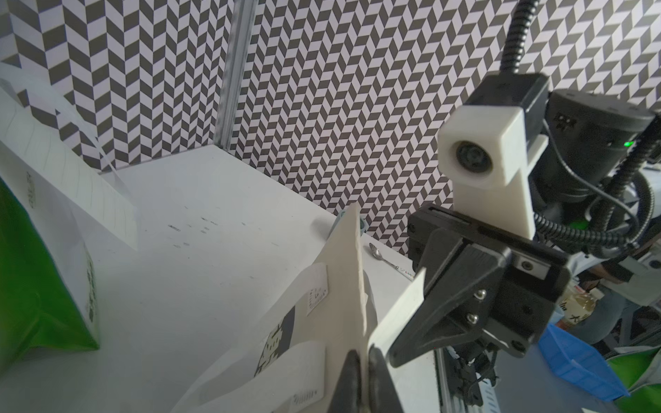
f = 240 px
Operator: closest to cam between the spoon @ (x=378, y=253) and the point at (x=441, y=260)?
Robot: The point at (x=441, y=260).
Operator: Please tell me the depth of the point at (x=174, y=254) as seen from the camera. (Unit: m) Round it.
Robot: 0.39m.
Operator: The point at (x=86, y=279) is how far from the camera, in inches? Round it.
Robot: 10in.
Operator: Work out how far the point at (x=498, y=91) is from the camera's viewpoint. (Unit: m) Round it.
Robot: 0.11m.
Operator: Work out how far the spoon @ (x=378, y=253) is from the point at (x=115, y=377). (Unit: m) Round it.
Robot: 0.49m.
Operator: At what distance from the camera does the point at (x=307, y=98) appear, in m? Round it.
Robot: 0.64m.
